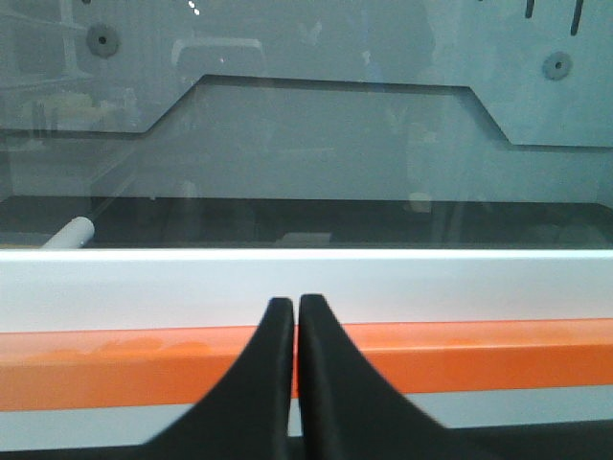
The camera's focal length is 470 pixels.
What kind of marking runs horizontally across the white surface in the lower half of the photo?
a solid orange stripe
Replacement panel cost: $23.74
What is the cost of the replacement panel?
$23.74
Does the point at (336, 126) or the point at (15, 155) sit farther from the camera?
point at (336, 126)
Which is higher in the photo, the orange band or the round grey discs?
The round grey discs are above the orange band.
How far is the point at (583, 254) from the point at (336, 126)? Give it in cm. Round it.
81
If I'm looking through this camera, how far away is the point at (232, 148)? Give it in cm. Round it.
98
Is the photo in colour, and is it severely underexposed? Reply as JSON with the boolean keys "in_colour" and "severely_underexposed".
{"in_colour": true, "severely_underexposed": false}
